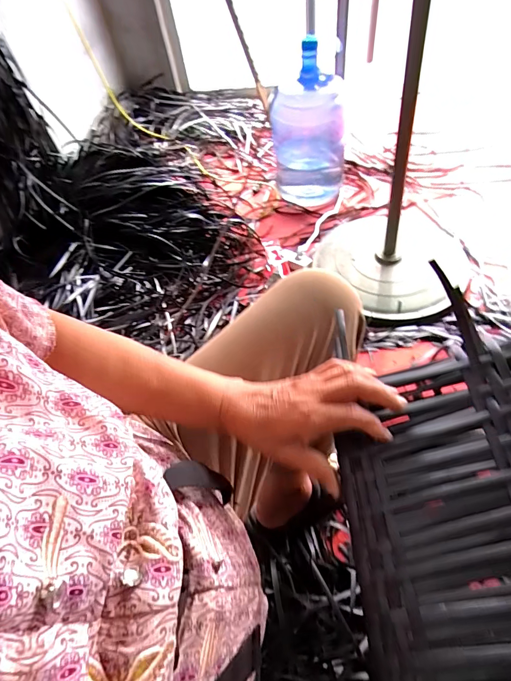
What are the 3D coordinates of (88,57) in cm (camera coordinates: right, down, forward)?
(-77.2, -130.8, 176.1)

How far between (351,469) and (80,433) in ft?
0.788

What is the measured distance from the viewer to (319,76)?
3.986ft

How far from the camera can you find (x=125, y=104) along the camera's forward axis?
1.979m

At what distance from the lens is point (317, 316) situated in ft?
1.534

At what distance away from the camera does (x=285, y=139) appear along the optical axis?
1.383 meters

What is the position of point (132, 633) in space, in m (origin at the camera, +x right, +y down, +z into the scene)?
(-0.066, 0.156, 0.202)

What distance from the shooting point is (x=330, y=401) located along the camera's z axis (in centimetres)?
34.2

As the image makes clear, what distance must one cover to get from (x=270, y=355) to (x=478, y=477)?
0.829 feet

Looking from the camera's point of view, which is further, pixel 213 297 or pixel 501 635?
pixel 213 297

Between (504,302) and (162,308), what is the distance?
96.3 centimetres

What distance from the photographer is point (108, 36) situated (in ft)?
6.587

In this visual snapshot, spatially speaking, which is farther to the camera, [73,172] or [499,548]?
[73,172]

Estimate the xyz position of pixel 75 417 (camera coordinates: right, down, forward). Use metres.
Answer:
(-0.112, 0.048, 0.237)

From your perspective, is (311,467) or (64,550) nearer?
(64,550)

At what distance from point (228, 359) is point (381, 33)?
1.341m

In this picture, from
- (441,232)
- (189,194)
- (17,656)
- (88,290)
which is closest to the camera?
(17,656)

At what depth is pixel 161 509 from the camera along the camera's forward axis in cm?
24.2

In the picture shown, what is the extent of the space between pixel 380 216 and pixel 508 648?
49.16 inches

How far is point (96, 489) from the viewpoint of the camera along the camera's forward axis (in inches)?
8.24

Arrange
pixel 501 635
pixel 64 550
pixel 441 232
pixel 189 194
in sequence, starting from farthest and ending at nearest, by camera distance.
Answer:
1. pixel 189 194
2. pixel 441 232
3. pixel 501 635
4. pixel 64 550

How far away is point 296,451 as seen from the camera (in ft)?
1.159

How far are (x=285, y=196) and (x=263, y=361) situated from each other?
3.666ft
